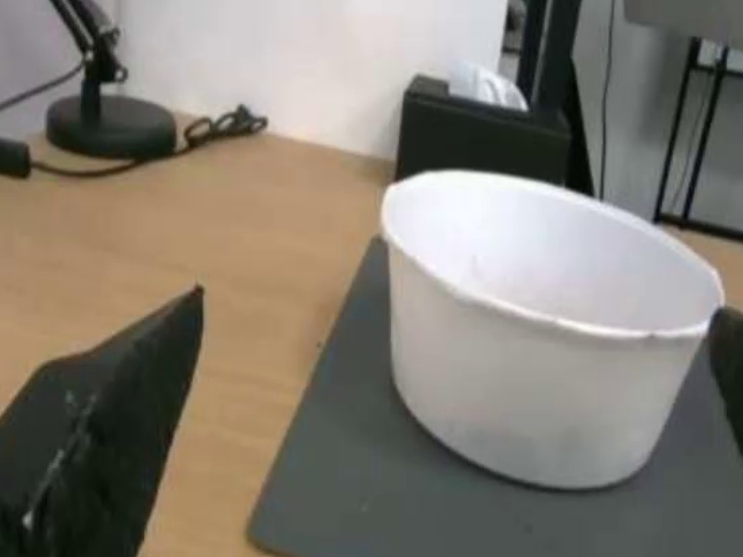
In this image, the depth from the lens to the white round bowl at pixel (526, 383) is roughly 36.1 centimetres.
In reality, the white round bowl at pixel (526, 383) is 17.8 centimetres wide.
